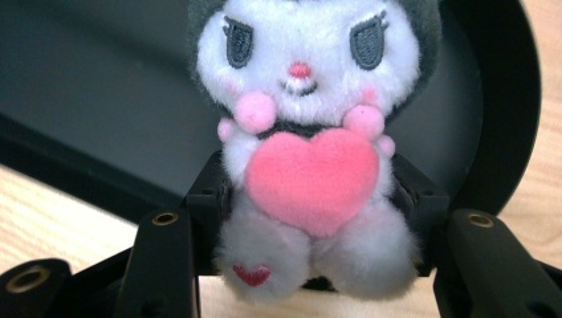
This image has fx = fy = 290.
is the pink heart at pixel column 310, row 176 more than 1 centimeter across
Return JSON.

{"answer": true}

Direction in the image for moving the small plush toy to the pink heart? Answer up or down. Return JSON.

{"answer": "down"}

